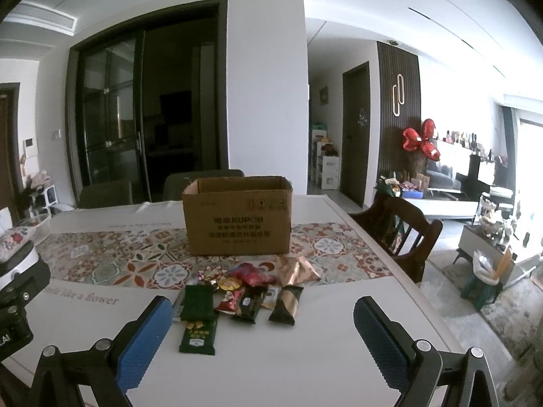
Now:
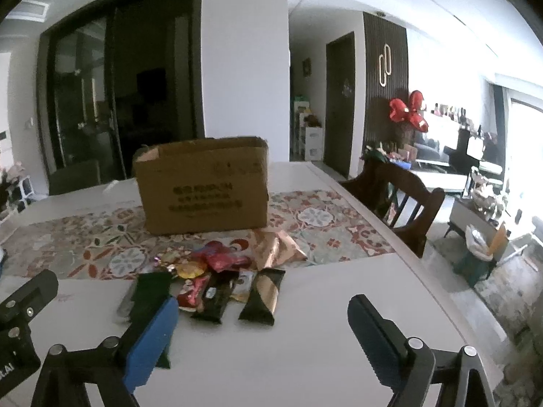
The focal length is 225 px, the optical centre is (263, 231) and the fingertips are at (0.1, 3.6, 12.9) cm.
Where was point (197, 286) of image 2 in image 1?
[235, 296]
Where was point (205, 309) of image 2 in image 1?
[242, 313]
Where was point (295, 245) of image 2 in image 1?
[311, 268]
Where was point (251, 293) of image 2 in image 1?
[277, 303]
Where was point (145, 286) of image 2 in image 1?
[191, 294]
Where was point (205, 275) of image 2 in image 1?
[241, 289]
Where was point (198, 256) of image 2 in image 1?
[235, 274]
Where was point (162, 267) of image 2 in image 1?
[205, 281]
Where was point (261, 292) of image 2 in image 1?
[285, 302]
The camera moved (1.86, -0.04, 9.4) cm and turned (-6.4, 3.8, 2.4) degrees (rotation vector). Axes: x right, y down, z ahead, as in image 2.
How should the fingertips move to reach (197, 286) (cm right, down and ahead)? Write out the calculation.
In image 1: (235, 296)
Lens distortion: too large to triangulate
Depth by eye ~ 27.2 cm
Right of the camera ~ -8.5 cm
Down from the camera ~ 7.1 cm
From the fingertips = (right, down, depth) - fingertips = (-8.5, 7.1, 27.2) - (0.1, 3.6, 12.9) = (-8.6, 3.5, 14.3) cm
Between the fingers? no
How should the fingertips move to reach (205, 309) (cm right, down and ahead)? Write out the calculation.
In image 1: (242, 313)
Lens distortion: too large to triangulate
Depth by eye ~ 24.6 cm
Right of the camera ~ -6.8 cm
Down from the camera ~ 9.3 cm
From the fingertips = (right, down, depth) - fingertips = (-6.8, 9.3, 24.6) - (0.1, 3.6, 12.9) = (-6.9, 5.7, 11.7) cm
Between the fingers? no
